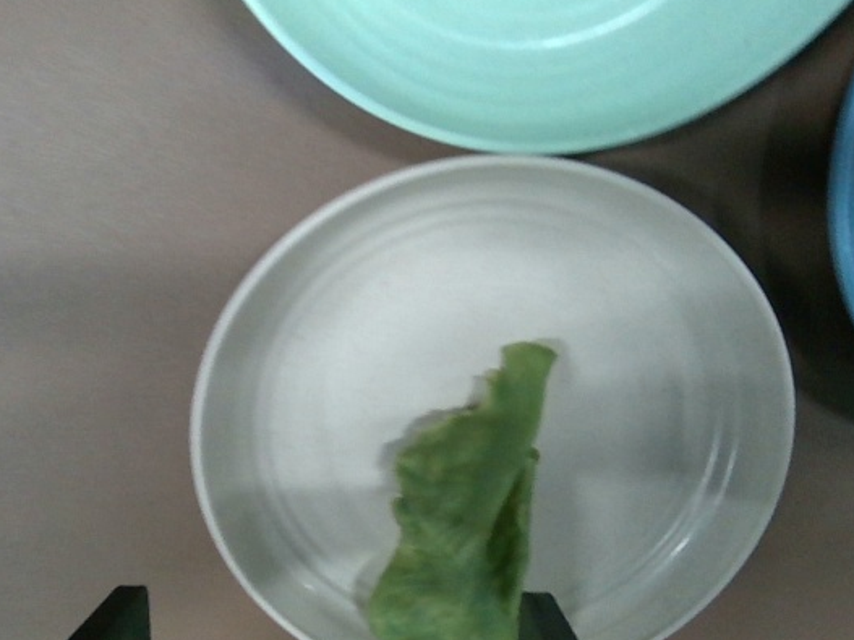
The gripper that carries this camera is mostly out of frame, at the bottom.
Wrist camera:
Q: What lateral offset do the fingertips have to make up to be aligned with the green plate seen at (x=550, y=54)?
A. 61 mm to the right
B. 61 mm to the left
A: A
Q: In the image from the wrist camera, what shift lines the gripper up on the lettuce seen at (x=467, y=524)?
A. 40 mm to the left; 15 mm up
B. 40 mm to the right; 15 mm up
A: B
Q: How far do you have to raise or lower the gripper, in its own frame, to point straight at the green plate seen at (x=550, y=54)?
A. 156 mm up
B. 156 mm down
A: A
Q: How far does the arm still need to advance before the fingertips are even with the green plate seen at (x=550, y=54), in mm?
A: 30 mm
